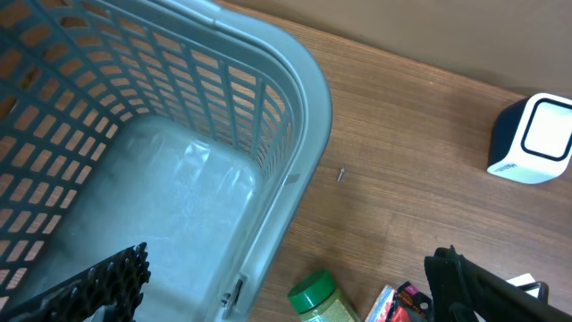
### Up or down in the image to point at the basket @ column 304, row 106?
up

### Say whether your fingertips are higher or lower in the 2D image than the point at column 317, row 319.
higher

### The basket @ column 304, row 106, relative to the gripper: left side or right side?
right

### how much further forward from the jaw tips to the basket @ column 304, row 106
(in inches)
4.6

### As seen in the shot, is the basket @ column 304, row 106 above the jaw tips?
yes

